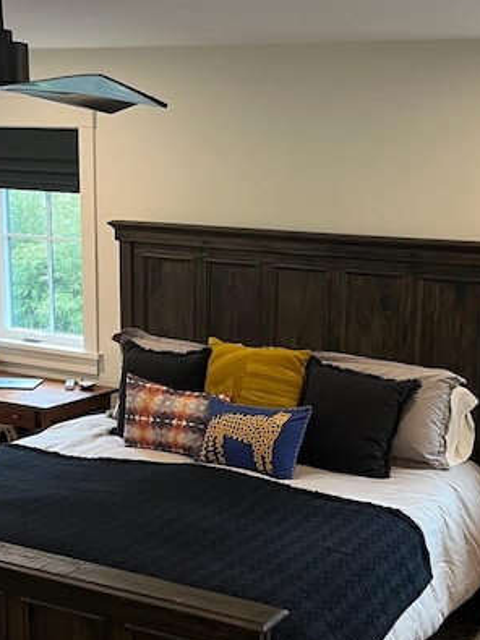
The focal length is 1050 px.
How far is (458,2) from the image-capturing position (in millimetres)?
3460

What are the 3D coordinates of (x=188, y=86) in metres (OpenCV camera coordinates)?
(-0.24, -1.10, 5.19)

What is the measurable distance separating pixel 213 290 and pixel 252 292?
8.5 inches

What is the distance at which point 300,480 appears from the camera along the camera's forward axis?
403 centimetres

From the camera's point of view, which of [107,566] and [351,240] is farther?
[351,240]

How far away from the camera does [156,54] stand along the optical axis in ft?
17.1

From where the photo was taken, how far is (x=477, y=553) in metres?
4.03

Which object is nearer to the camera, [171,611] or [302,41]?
[171,611]

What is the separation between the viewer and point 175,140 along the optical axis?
17.2 feet

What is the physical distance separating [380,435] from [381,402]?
14 centimetres

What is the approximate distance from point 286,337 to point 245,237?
51 centimetres

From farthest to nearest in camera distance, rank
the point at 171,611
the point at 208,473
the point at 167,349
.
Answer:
the point at 167,349, the point at 208,473, the point at 171,611

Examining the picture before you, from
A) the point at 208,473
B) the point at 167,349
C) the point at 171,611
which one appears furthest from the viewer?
the point at 167,349

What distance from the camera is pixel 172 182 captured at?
5.28 metres

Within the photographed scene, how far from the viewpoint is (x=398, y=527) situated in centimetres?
358

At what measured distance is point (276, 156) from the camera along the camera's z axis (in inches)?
196

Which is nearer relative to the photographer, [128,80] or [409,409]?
[409,409]

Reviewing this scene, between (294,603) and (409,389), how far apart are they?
155cm

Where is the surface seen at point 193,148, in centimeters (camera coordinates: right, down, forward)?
(-22, -82, 521)

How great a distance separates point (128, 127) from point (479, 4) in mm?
2315

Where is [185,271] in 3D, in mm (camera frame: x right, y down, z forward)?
(-259, -228, 5158)

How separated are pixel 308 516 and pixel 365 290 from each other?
1.42 meters

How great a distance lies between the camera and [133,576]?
2.90 meters
